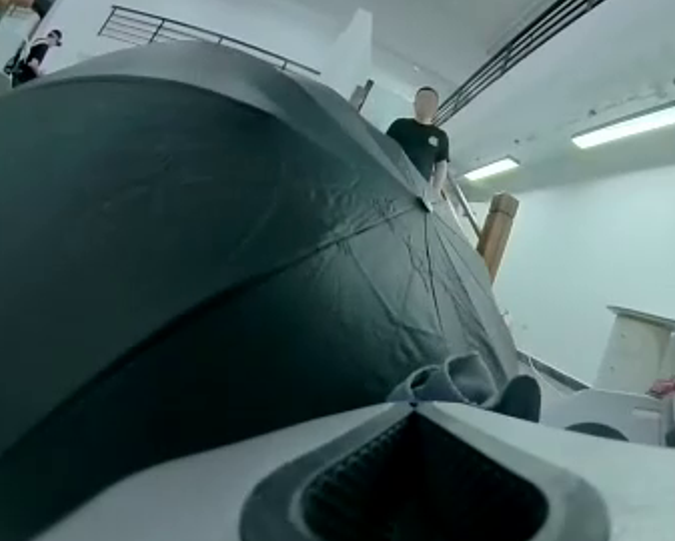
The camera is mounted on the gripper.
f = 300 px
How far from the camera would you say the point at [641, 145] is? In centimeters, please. Estimated at 179.8 cm.
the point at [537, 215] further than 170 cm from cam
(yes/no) Yes.
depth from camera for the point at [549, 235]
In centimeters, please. About 282.4 cm.
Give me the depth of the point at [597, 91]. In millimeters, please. The depth is 1710 mm.
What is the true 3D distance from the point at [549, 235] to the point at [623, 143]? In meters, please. Approximately 1.291 m.
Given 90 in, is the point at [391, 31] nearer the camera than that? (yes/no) No.
